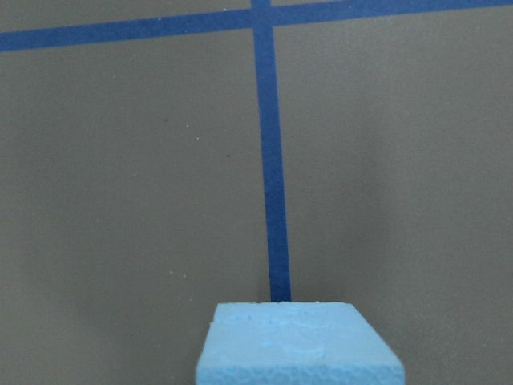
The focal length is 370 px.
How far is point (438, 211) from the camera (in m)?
0.18
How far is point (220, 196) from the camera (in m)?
0.18
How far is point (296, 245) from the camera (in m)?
0.18
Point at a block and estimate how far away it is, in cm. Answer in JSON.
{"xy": [269, 342], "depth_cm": 10.9}
